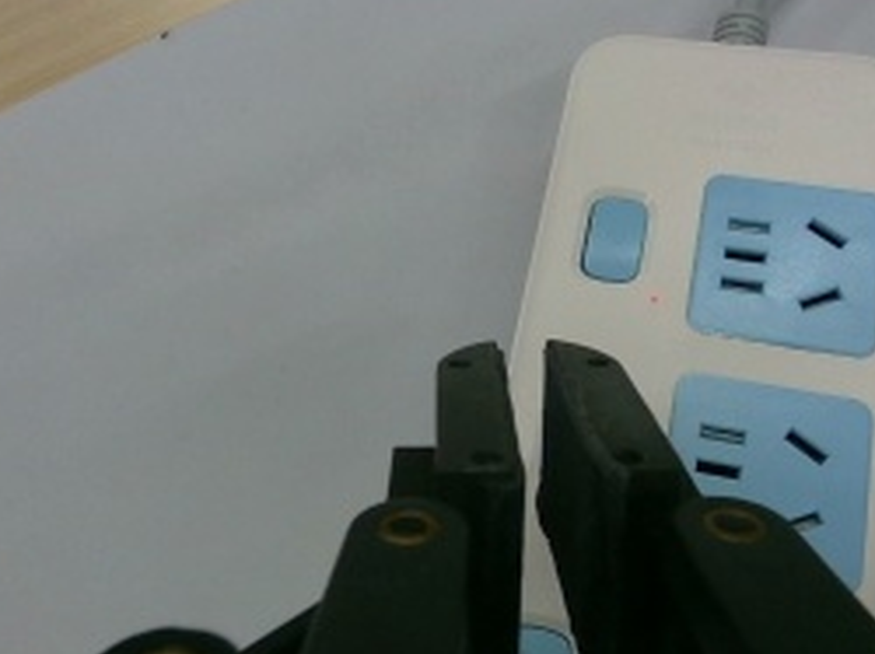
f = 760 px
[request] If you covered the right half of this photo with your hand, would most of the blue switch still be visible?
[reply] no
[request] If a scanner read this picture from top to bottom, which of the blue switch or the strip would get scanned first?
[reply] the strip
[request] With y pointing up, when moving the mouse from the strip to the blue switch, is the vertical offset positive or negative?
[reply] negative
